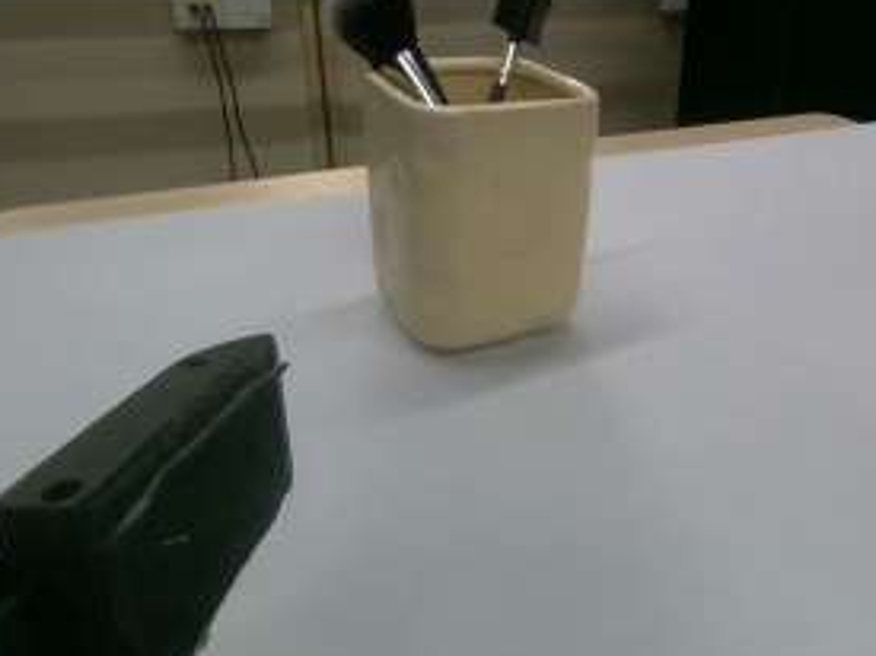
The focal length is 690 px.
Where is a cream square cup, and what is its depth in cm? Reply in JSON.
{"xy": [482, 205], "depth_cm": 26.6}
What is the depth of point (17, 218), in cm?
44.3
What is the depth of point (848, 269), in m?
0.40
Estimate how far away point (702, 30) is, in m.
1.42
